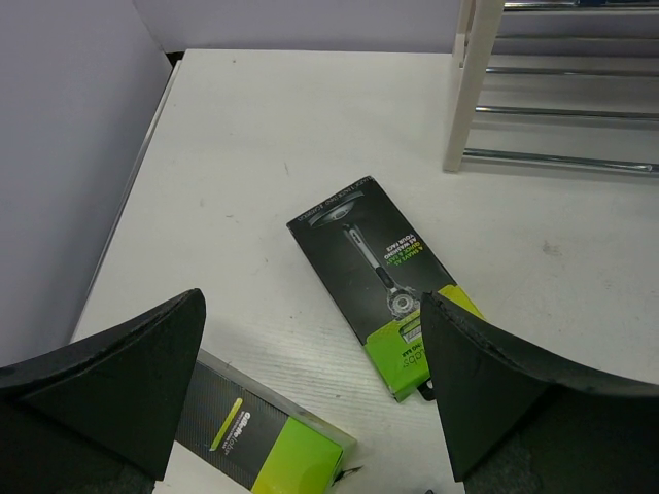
Input: Now determine: the surface at <599, 288> or the surface at <491, 424>, which is farther from the camera?
Output: The surface at <599, 288>
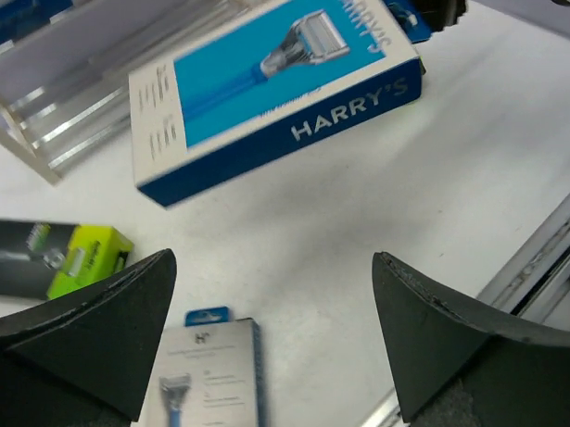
Input: Now determine: the surface at <20, 104> or the surface at <276, 279>, which is farther from the camera?
Output: The surface at <20, 104>
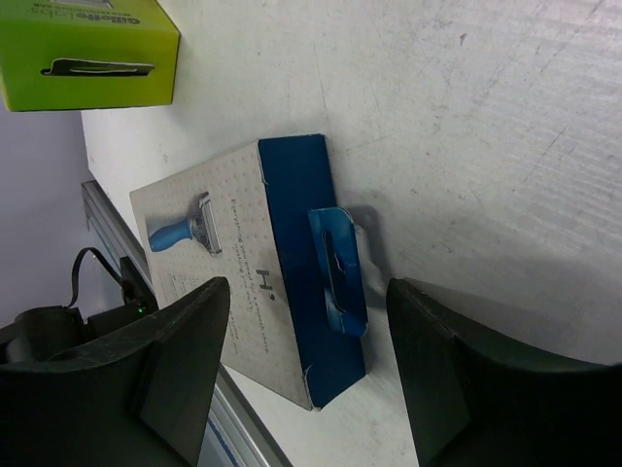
Input: Now determine: the surface at <291, 160> or the surface at <232, 428>, which is farther from the camera?
Output: The surface at <232, 428>
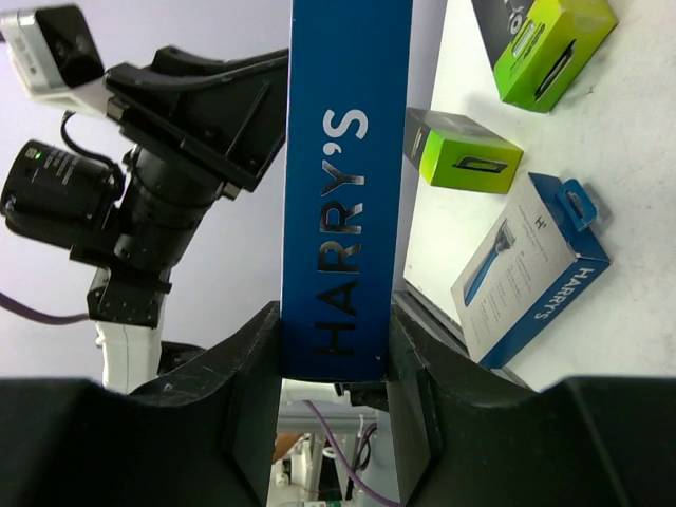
Input: Now determine: the surface at <24, 335> or the surface at <338, 133>, which is farther from the camera?
Output: The surface at <24, 335>
